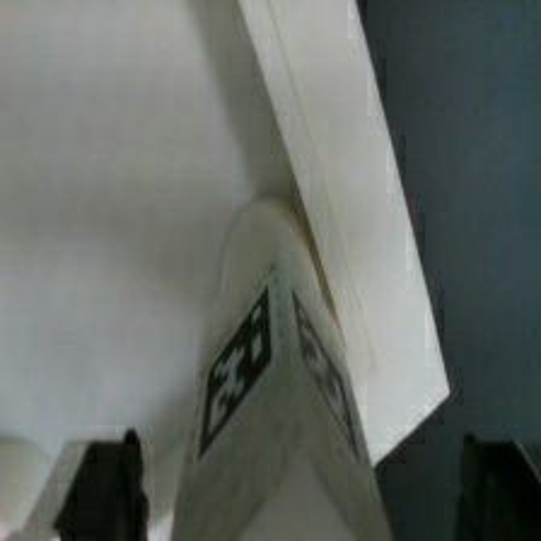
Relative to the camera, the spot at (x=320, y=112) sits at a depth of 10.9 centimetres.
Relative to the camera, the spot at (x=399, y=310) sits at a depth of 12.4 centimetres.
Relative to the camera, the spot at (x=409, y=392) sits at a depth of 13.0 centimetres.
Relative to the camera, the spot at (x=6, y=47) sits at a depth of 12.3 centimetres.
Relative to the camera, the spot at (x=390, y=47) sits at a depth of 13.5 centimetres.
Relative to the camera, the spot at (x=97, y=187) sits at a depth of 13.5 centimetres.
